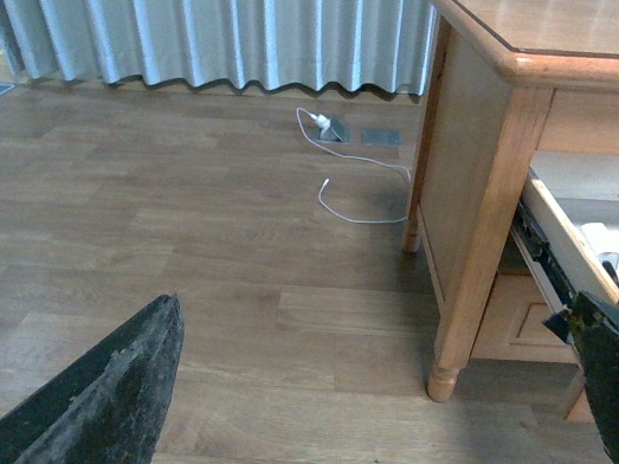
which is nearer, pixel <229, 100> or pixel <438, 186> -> Pixel <438, 186>.
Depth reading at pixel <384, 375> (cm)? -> ~73.8 centimeters.
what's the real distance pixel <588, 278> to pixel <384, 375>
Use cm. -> ~43.4 centimeters.
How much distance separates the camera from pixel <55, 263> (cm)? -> ~95.2 centimeters.
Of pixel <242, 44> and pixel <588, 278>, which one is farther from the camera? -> Pixel <242, 44>.
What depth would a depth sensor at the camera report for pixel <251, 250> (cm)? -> ~99.7 centimeters.
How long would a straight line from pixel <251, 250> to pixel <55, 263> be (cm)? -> ~39.0 centimeters.
